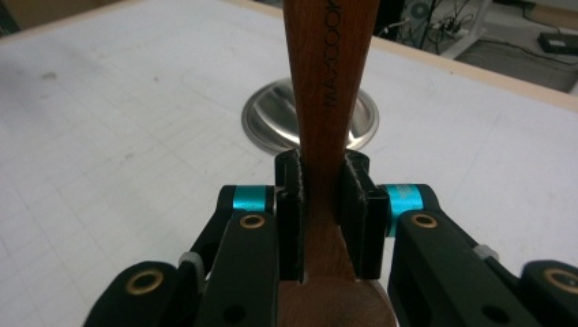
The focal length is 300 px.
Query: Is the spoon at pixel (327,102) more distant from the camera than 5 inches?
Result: No
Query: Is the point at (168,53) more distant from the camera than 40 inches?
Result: No
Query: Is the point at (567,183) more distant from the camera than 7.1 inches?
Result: Yes
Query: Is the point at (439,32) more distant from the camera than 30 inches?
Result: Yes
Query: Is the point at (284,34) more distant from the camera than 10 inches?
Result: Yes
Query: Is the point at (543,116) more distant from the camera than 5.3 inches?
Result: Yes
